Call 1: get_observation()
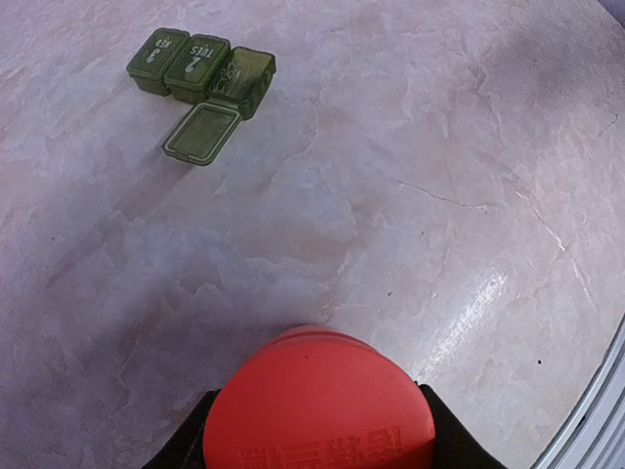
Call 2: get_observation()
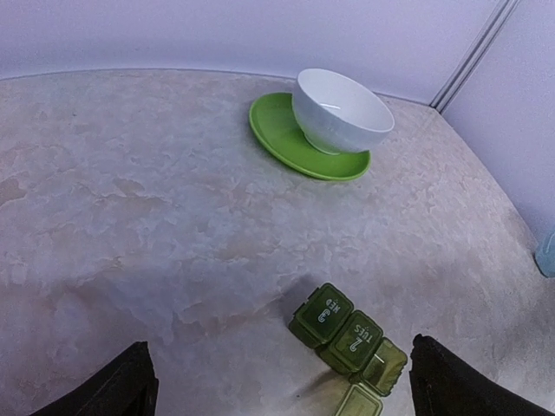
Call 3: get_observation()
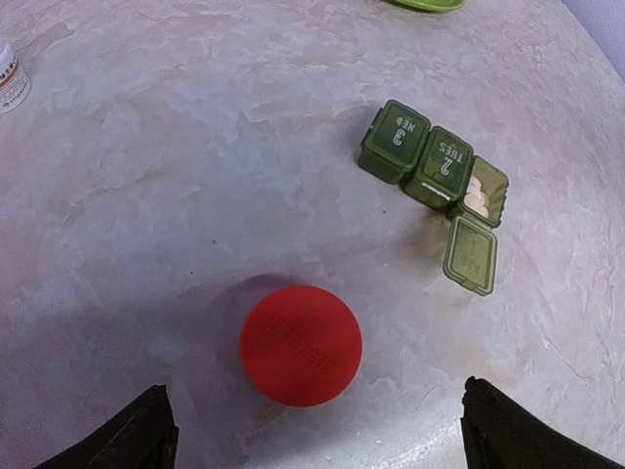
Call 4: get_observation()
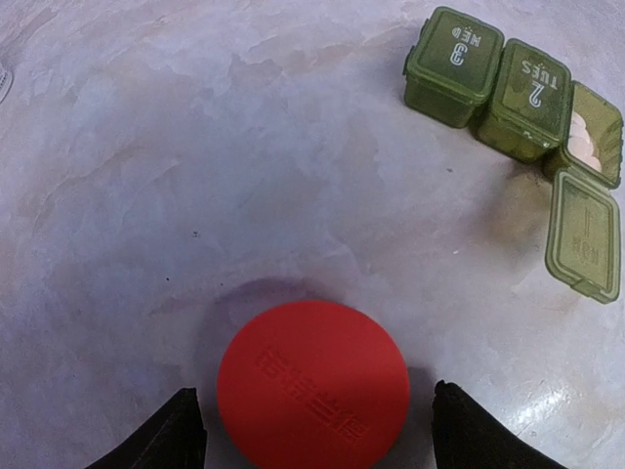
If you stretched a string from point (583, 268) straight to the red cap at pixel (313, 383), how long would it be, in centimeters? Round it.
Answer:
8 cm
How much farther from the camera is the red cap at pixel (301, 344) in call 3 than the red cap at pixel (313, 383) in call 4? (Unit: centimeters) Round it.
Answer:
5 cm
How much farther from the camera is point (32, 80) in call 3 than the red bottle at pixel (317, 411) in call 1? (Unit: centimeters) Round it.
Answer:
10 cm
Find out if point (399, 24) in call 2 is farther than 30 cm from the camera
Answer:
yes
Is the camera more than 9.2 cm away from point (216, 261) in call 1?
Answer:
yes
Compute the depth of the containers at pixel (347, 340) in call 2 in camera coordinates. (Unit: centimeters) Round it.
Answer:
19 cm
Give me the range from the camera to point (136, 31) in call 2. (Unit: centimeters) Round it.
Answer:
33 cm
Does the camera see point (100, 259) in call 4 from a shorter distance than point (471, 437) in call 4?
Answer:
no
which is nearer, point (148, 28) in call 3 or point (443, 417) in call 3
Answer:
point (443, 417) in call 3
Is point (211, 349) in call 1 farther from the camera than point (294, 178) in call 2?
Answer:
no
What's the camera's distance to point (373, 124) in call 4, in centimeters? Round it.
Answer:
12 cm
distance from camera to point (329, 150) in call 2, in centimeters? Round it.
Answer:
33 cm
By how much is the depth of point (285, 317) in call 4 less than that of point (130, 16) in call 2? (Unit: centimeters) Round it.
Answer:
22 cm
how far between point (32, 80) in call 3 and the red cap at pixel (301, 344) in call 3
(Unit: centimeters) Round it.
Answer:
24 cm
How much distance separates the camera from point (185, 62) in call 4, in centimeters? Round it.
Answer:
13 cm
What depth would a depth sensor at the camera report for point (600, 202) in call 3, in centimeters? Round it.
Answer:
24 cm
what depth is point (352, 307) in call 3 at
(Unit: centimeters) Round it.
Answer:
16 cm
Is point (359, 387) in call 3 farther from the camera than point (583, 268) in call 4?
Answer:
yes
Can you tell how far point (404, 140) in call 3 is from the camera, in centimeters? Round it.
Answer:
17 cm
